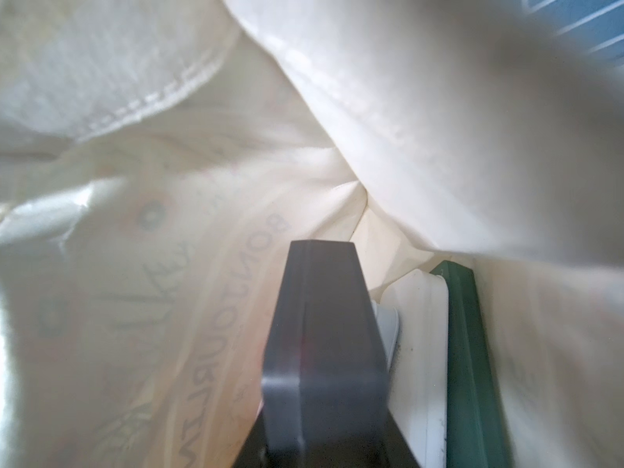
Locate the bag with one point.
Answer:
(466, 142)

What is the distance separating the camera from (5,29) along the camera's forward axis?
0.155ft

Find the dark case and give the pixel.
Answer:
[323, 344]

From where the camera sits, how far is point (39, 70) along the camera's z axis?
51mm

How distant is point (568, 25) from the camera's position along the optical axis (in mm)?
344

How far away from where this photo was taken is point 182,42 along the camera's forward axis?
5.5cm

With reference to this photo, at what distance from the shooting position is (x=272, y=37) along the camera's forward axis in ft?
0.166

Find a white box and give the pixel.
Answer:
(422, 323)

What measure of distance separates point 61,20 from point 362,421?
3.70 inches

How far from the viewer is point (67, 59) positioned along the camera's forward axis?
5.2cm

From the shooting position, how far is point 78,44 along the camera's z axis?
5.1cm

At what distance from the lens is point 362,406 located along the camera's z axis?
53mm

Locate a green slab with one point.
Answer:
(462, 344)

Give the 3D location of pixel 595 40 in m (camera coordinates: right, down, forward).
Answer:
(0.373, -0.238, 0.346)

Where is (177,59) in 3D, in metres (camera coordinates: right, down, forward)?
(-0.028, -0.034, 0.056)

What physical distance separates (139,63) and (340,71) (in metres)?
0.041
